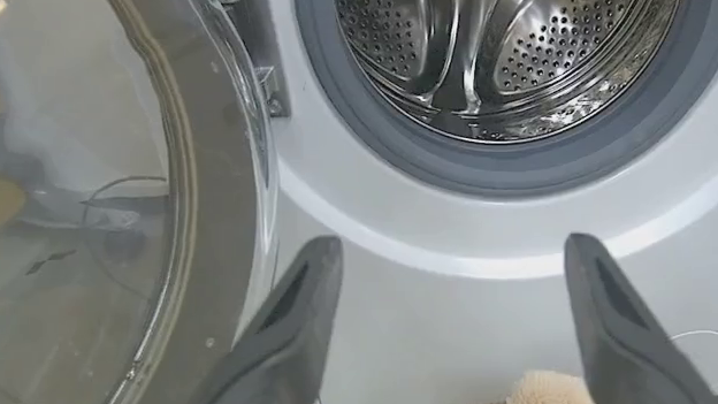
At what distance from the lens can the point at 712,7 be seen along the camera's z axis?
1.267 feet

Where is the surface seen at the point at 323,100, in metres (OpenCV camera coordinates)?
(-0.028, -0.082, 0.472)

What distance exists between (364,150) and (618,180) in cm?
22.9

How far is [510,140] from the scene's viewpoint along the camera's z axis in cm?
50.7

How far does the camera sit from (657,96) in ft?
1.43

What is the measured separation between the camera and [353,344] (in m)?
0.59

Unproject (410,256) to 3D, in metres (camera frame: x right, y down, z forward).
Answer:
(0.047, 0.052, 0.530)

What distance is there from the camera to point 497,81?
2.717 ft

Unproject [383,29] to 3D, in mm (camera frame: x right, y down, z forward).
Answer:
(34, -238, 786)

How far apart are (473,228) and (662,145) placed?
186 mm

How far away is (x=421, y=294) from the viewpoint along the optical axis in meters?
0.55

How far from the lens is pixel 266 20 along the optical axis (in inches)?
17.36

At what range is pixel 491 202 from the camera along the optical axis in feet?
1.65

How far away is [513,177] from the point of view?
49.0 cm
